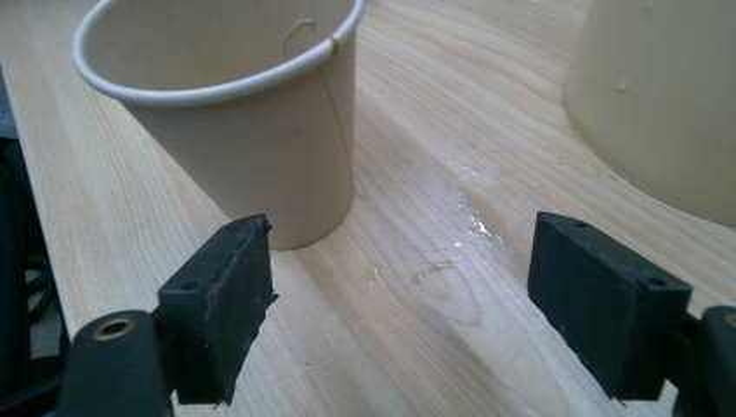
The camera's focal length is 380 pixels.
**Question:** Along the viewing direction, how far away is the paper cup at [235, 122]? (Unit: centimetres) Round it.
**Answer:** 9 centimetres

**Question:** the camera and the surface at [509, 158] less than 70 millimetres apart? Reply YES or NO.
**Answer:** NO

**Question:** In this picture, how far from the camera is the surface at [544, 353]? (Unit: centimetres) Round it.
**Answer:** 12 centimetres

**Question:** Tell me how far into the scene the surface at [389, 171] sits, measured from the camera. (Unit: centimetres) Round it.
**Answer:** 17 centimetres

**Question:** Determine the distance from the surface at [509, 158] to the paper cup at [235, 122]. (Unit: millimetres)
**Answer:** 126 millimetres

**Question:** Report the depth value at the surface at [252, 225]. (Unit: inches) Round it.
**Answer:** 3 inches

